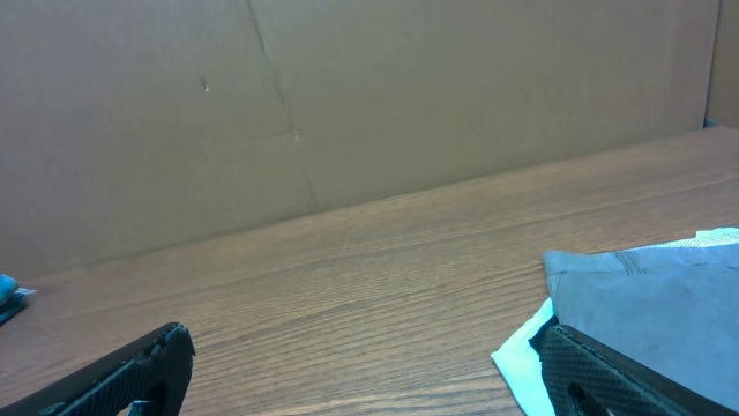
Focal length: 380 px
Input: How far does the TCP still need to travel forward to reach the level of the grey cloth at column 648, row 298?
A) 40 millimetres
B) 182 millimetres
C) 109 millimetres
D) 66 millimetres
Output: B) 182 millimetres
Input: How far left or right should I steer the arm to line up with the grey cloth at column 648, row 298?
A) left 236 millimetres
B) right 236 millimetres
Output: B) right 236 millimetres
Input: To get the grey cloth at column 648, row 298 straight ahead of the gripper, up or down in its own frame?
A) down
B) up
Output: A) down
